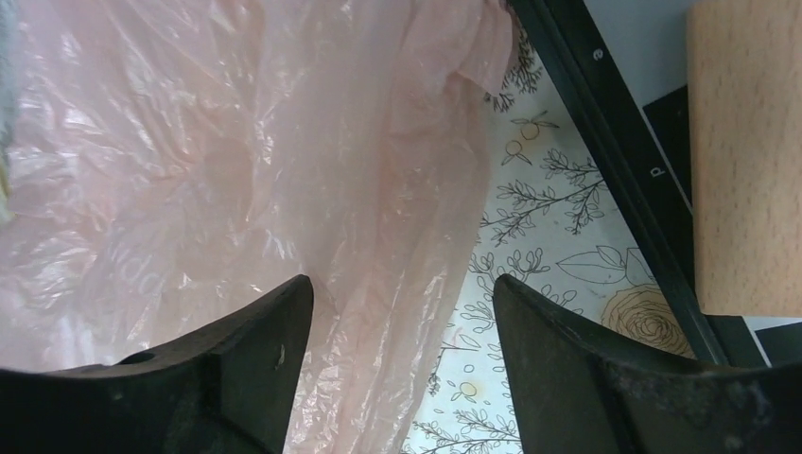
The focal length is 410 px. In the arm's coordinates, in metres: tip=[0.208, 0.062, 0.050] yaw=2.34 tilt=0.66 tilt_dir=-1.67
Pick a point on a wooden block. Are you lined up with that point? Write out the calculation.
Wooden block: pixel (744, 32)
Where the gripper would land, going straight down: (446, 239)
Error right in the picture ≈ 0.081 m
Error up in the picture ≈ 0.080 m
Picture right, in the arm's axes = (cos(yaw), sin(yaw)) = (cos(2.34), sin(2.34)) = (-0.696, 0.718)
Picture up, in the arm's axes = (-sin(yaw), cos(yaw)) = (-0.718, -0.696)
Move = error right × picture right + error up × picture up = 0.081 × (-0.696, 0.718) + 0.080 × (-0.718, -0.696) = (-0.114, 0.002) m
Target = tip + move = (0.208, 0.062) + (-0.114, 0.002) = (0.094, 0.064) m
Distance to move = √((-0.114)² + 0.002²) = 0.114 m
Lined up (within 0.02 m)? 0.114 ≥ 0.02, so no
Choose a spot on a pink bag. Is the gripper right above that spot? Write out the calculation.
Pink bag: pixel (249, 150)
Where the gripper would land, going straight down: (446, 239)
Error right in the picture ≈ -0.101 m
Error up in the picture ≈ 0.035 m
Picture right, in the arm's axes = (cos(yaw), sin(yaw)) = (cos(2.34), sin(2.34)) = (-0.696, 0.718)
Picture up, in the arm's axes = (-sin(yaw), cos(yaw)) = (-0.718, -0.696)
Move = error right × picture right + error up × picture up = -0.101 × (-0.696, 0.718) + 0.035 × (-0.718, -0.696) = (0.045, -0.097) m
Target = tip + move = (0.208, 0.062) + (0.045, -0.097) = (0.253, -0.035) m
Distance to move = √(0.045² + (-0.097)²) = 0.107 m
Lined up (within 0.02 m)? 0.107 ≥ 0.02, so no
